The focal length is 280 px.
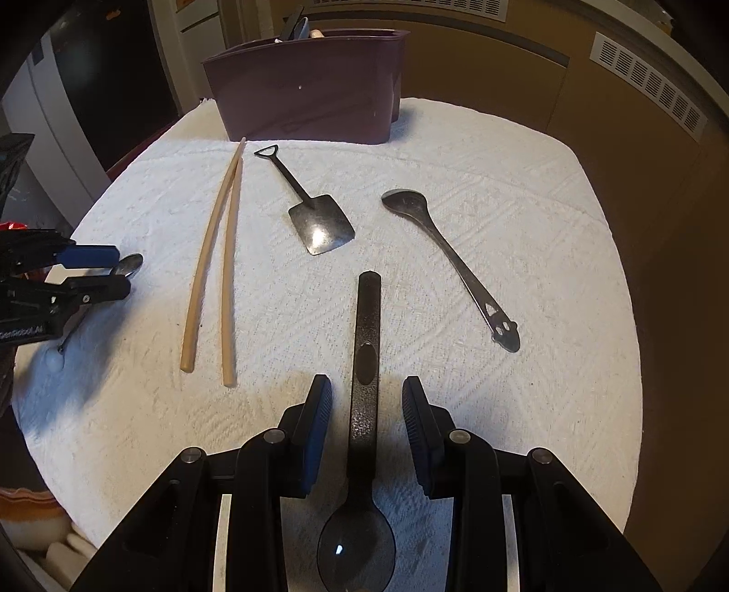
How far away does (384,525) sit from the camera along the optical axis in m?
0.09

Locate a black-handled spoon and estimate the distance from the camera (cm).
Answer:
(364, 388), 12.4 cm

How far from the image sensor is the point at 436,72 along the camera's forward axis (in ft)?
1.74

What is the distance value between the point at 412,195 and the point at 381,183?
27 millimetres

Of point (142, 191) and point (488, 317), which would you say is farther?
point (142, 191)

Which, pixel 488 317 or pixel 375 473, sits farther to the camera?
pixel 488 317

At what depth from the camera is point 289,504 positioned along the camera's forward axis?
0.10 metres

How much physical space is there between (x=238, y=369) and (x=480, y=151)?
0.27 m

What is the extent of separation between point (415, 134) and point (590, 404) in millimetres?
264

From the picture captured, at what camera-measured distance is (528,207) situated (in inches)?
7.42

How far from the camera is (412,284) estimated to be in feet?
0.50

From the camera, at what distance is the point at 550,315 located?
0.467 feet

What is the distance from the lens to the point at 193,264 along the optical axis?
164 mm

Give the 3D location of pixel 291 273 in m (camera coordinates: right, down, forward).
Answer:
(-0.042, -0.013, 0.158)

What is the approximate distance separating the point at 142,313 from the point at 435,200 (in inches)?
8.55

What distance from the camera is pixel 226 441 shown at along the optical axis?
0.361 feet

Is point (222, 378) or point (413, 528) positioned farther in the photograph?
point (222, 378)

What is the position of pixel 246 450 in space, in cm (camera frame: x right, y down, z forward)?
(-3.5, 4.5, 6.9)
